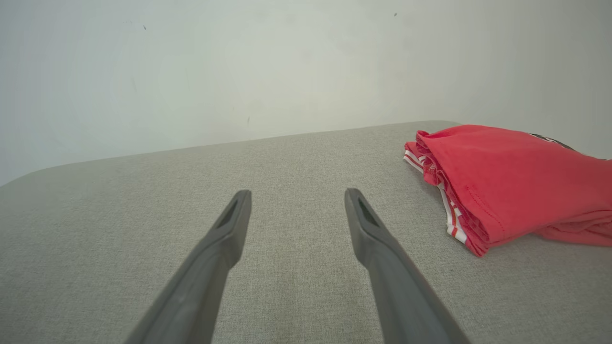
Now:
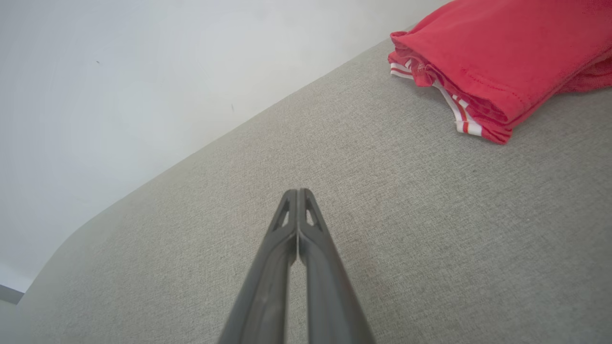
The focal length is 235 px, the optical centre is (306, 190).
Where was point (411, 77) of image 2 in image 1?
[421, 170]
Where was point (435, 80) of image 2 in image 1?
[440, 183]
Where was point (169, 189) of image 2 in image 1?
[168, 175]
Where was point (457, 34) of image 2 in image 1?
[469, 157]
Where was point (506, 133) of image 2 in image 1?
[483, 249]
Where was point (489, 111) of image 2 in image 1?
[476, 227]
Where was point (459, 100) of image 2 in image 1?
[455, 207]
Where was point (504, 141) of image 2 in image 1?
[480, 255]
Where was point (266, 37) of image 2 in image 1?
[306, 76]
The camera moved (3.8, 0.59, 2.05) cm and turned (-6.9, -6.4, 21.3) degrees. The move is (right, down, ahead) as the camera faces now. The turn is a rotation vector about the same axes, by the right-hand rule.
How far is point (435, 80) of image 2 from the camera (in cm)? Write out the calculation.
Same point in image 1: (440, 183)
Lens distortion: small
With the camera's turn undone = (440, 183) rotated by (6.9, 6.4, -21.3) degrees = (462, 95)
Disparity in x = 462 - 435 = 27 px
Pixels from centre = 462 - 306 = 156 px
Depth = (focal length * move right - pixels from centre * move ahead) / disparity = (235 * 3.8 - 156 * 2.05) / 27 = (893 - 319.8) / 27 = 573.2 / 27 = 21.2 cm
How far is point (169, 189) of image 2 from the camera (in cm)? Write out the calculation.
Same point in image 1: (168, 175)
Lens distortion: small
With the camera's turn undone = (168, 175) rotated by (6.9, 6.4, -21.3) degrees = (199, 193)
Disparity in x = 199 - 169 = 30 px
Pixels from centre = 199 - 306 = -107 px
Depth = (focal length * move right - pixels from centre * move ahead) / disparity = (235 * 3.8 - (-107) * 2.05) / 30 = (893 - (-219.35)) / 30 = 1112.35 / 30 = 37.1 cm
